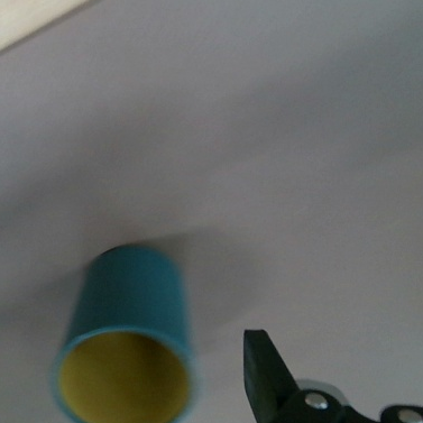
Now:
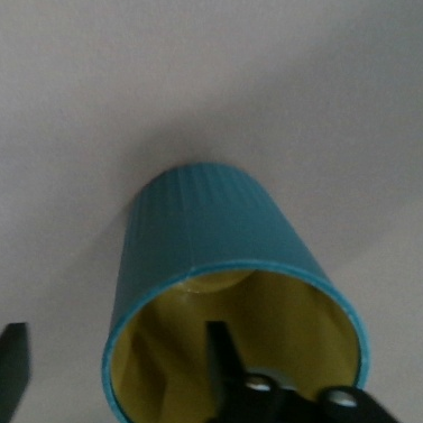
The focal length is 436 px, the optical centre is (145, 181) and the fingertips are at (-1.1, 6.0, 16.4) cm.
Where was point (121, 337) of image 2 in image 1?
[65, 357]
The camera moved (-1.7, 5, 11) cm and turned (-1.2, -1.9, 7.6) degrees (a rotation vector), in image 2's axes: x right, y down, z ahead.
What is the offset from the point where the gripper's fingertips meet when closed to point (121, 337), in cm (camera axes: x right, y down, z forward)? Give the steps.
In image 1: (65, 357)
Lens distortion: small
Without the rotation = (65, 357) rotated by (1.2, 1.9, -7.6) degrees = (103, 354)
Disparity in x = 103 - 121 = -18 px
Pixels from centre = 103 - 145 = -42 px
Depth = (focal length · move right - pixels from centre · move ahead) / disparity = (436 · (-1.7) - (-42) · 11) / (-18) = (-741.2 - (-462)) / (-18) = -279.2 / (-18) = 15.5 cm
Right of the camera = (x - centre x) · depth / focal length = (121 - 145) · 15.5 / 436 = -0.9 cm
Down from the camera = (y - centre y) · depth / focal length = (337 - 181) · 15.5 / 436 = 5.5 cm
From the fingertips = (right, down, depth) - fingertips = (-0.9, 5.5, 15.5) - (-1.1, 6.0, 16.4) = (0.2, -0.5, -0.9) cm
Between the fingers? yes
